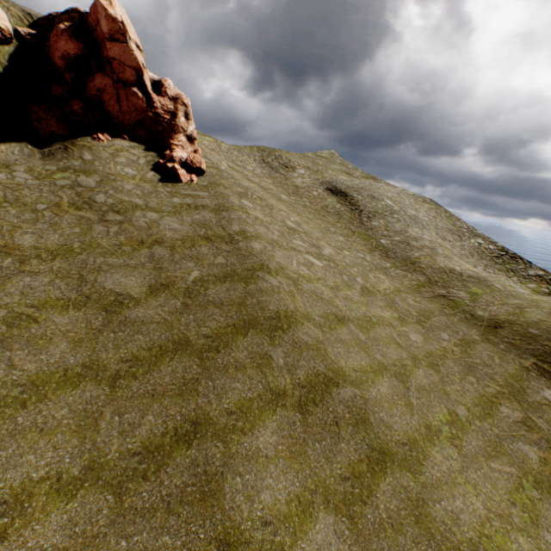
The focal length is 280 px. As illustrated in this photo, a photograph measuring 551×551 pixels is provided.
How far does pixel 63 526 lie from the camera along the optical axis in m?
6.82

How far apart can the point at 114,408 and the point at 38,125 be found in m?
19.5

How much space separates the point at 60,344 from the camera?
9.91 m

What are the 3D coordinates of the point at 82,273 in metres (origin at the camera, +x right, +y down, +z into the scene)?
(-8.54, -0.10, 12.17)

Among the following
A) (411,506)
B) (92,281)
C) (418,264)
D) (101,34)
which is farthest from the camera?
(418,264)

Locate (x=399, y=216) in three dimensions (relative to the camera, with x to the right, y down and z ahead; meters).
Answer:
(15.86, -7.52, 35.12)

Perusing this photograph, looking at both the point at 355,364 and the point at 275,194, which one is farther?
the point at 275,194

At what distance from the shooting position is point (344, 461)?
376 inches

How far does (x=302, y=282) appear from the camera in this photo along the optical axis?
16.0m

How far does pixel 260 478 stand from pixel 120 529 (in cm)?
377

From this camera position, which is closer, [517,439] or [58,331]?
[58,331]

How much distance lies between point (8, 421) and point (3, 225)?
361 inches

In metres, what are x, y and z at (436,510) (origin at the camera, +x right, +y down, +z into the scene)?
(5.24, 7.68, 8.98)

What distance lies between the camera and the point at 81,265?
489 inches

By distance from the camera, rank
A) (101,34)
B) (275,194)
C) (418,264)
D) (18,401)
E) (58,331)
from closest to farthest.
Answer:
1. (18,401)
2. (58,331)
3. (101,34)
4. (418,264)
5. (275,194)

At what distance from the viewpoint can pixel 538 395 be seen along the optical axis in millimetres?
14711

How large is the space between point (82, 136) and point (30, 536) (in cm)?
2116

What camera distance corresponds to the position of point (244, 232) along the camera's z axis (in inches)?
671

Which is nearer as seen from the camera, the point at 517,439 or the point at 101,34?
the point at 517,439

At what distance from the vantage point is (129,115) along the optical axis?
2056 centimetres

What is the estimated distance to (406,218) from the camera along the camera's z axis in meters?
35.9

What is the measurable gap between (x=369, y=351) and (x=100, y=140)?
2217 cm

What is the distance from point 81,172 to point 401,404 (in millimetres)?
21338
